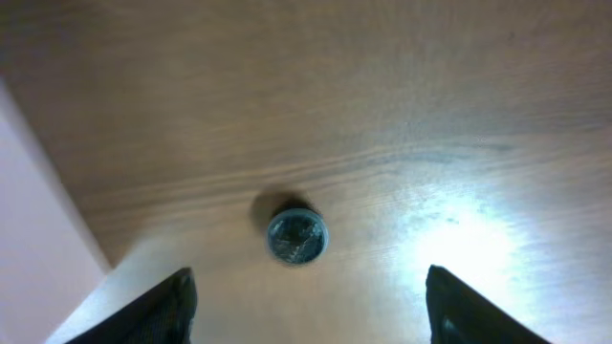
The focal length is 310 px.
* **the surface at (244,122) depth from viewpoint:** 25.0 centimetres
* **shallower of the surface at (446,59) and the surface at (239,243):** the surface at (446,59)
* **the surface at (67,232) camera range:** 27.1 centimetres
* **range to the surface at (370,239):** 28.3 centimetres
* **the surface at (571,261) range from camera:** 29.4 centimetres
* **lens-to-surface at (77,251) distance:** 27.8 centimetres
